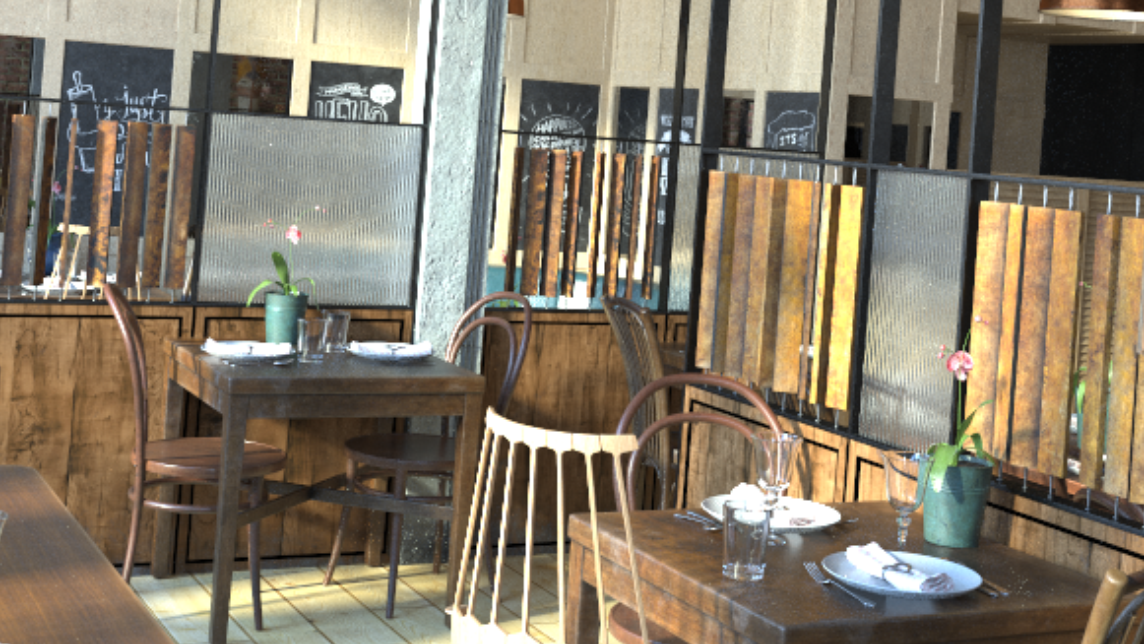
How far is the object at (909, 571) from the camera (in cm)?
296.4
